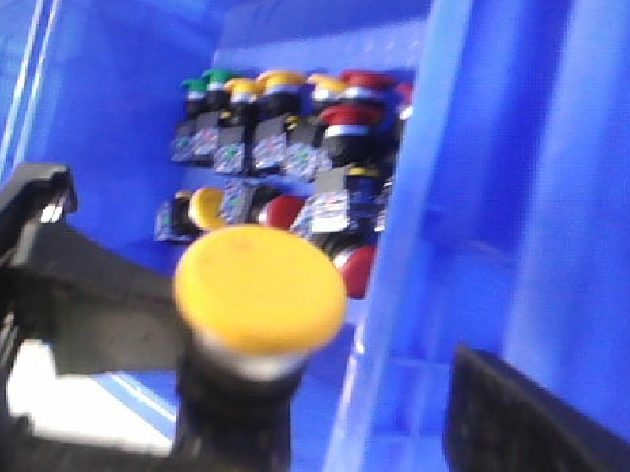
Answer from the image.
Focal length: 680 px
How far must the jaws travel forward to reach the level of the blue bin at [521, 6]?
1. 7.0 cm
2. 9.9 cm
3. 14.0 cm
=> 3. 14.0 cm
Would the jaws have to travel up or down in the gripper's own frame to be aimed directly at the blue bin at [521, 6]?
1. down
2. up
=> 2. up
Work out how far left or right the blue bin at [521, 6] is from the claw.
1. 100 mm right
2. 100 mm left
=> 1. 100 mm right
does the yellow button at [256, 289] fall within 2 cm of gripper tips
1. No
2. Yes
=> 1. No
